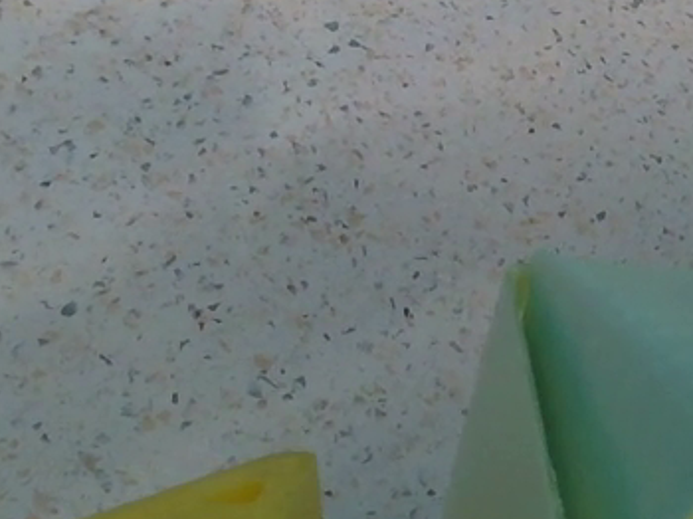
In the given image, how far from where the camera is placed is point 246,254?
19.0 cm

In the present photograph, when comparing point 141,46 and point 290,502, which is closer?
point 290,502

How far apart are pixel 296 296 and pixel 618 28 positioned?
0.146 m

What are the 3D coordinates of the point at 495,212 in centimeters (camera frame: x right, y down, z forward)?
(4.1, -1.3, 20.6)

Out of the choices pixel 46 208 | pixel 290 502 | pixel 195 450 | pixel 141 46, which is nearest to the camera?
pixel 290 502

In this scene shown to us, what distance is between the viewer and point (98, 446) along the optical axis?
0.166m

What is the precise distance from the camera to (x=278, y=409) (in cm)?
17.4

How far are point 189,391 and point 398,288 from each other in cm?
5.5

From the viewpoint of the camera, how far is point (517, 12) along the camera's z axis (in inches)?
9.53

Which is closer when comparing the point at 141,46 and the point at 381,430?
the point at 381,430

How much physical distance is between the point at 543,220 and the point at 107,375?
11.6cm

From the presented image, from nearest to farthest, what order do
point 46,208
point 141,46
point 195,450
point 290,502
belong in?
point 290,502 < point 195,450 < point 46,208 < point 141,46

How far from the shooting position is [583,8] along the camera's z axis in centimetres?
24.8

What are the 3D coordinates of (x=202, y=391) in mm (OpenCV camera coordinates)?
(-31, 29, 174)

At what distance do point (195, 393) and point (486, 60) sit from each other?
0.428 ft

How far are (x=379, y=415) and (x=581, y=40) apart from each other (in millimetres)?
141

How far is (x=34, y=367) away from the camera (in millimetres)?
172

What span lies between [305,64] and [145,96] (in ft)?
0.148

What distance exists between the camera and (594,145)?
0.222m

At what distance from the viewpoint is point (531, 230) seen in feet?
0.672

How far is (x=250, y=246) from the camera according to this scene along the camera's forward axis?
191mm

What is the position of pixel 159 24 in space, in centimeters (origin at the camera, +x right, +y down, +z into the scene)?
(-5.3, -6.6, 21.8)

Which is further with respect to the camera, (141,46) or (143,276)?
(141,46)
